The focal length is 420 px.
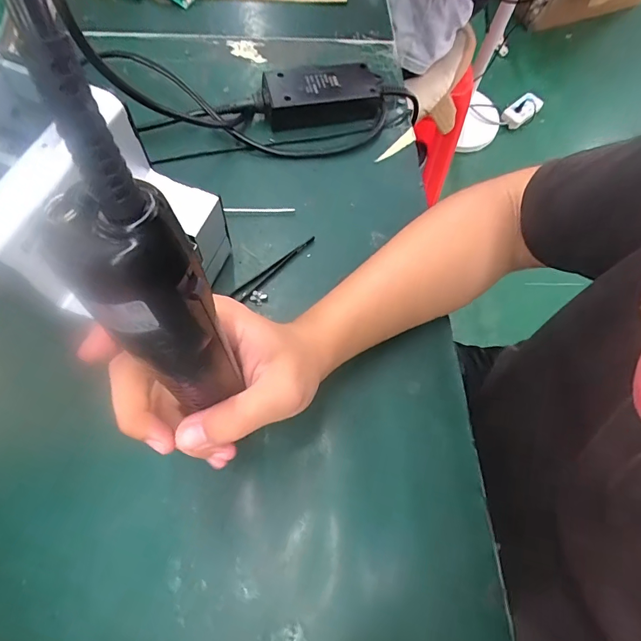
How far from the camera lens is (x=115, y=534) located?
0.292 meters

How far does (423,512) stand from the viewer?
0.316 m

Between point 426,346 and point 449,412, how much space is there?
0.188 feet

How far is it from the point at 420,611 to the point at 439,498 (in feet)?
0.250

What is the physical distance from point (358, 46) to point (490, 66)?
1.313 metres

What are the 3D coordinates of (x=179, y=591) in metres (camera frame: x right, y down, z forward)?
(-0.095, 0.183, 0.283)

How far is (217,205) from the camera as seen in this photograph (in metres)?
0.319

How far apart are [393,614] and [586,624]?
0.120 m

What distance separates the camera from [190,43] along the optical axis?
0.476 meters

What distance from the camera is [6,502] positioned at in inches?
11.63

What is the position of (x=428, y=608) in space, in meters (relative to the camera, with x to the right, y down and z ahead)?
(0.077, 0.204, 0.295)

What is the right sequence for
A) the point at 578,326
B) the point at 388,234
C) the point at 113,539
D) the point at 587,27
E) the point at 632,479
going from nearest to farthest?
1. the point at 632,479
2. the point at 113,539
3. the point at 578,326
4. the point at 388,234
5. the point at 587,27

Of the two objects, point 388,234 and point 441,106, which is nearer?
point 388,234

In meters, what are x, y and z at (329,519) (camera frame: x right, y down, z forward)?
(0.007, 0.150, 0.314)

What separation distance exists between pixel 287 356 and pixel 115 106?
19.1 centimetres

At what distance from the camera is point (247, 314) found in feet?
0.772

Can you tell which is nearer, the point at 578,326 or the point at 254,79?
the point at 578,326

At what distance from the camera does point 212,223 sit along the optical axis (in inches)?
12.88

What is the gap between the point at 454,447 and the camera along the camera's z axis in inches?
13.09

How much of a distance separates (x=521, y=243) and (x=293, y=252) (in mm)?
197

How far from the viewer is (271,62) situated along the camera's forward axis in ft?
1.564

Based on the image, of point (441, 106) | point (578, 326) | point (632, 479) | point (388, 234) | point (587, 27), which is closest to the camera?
point (632, 479)

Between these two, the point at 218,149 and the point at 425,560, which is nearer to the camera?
the point at 425,560
